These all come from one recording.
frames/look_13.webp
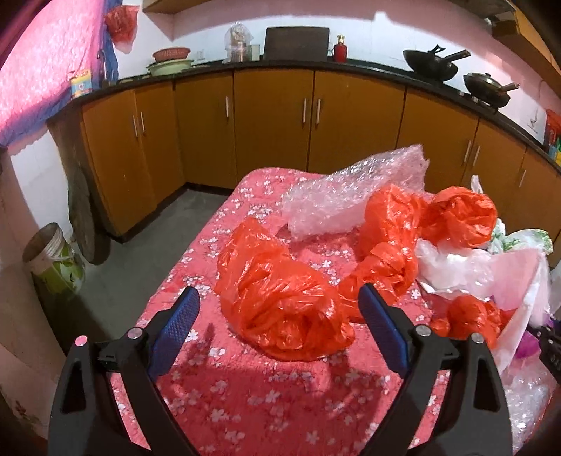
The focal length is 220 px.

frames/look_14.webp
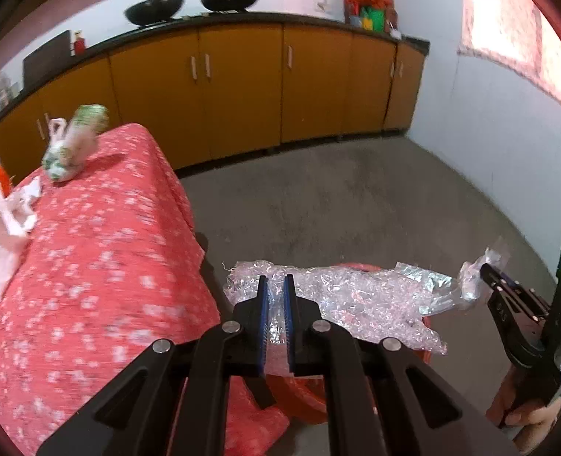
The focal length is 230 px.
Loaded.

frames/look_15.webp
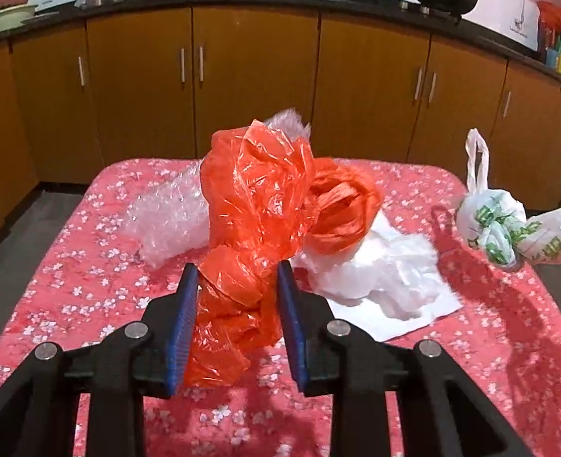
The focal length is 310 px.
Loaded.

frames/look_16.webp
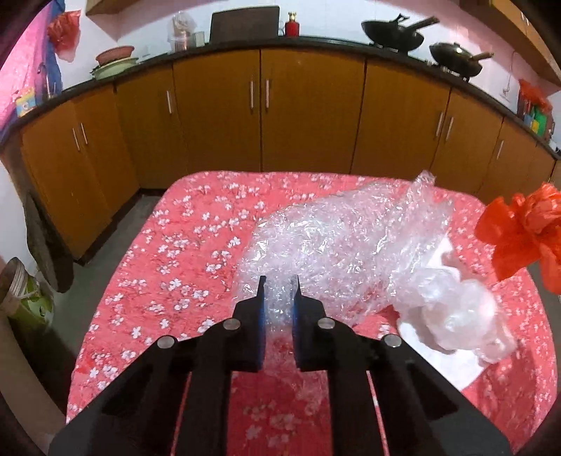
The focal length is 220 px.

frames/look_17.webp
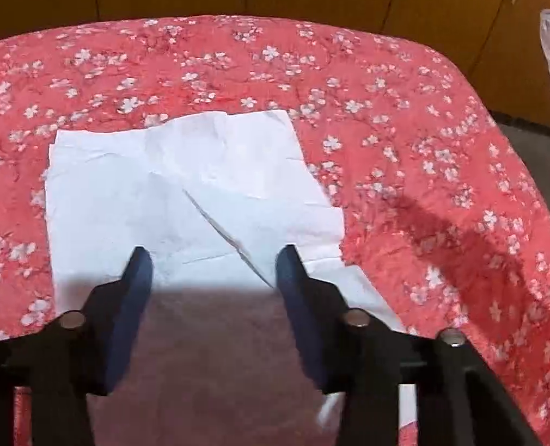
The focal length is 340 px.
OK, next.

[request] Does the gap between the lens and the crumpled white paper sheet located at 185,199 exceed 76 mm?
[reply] Yes.
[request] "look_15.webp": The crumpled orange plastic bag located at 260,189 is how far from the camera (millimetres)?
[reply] Approximately 135 mm.
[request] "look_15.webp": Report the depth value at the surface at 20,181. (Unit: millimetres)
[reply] Approximately 914 mm.
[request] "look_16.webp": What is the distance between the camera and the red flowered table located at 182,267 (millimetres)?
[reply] Approximately 178 mm.
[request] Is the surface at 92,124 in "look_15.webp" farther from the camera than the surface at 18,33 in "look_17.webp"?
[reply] Yes.
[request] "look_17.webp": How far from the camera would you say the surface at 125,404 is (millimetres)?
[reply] Approximately 96 mm.
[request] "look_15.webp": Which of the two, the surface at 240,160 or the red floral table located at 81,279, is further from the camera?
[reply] The red floral table located at 81,279.
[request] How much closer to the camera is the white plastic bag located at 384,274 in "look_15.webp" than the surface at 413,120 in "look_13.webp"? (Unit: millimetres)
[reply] 454 mm.
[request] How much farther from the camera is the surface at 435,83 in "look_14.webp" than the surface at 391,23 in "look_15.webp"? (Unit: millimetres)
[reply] 357 mm.
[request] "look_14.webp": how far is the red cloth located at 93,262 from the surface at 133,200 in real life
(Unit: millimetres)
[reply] Approximately 76 mm.
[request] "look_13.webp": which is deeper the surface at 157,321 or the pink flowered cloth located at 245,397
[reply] The pink flowered cloth located at 245,397.
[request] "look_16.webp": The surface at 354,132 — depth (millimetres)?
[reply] Approximately 748 mm.
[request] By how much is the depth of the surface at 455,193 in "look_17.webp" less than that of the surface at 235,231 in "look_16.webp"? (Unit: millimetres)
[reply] 38 mm.
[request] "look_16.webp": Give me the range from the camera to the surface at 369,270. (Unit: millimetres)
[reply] Approximately 124 mm.
